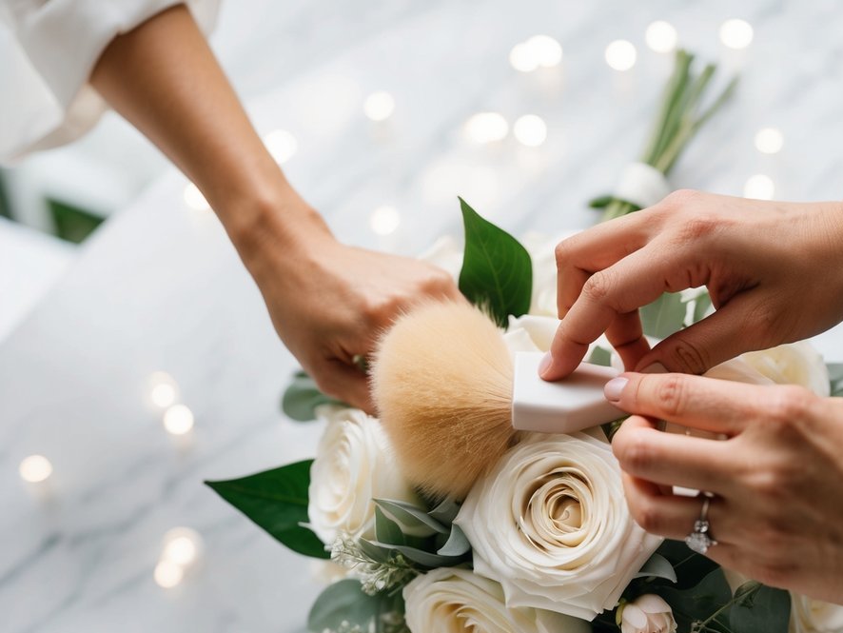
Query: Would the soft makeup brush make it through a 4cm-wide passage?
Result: Nope
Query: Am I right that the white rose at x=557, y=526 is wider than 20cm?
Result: Nope
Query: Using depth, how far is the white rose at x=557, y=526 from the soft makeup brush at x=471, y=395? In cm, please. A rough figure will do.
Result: About 6cm
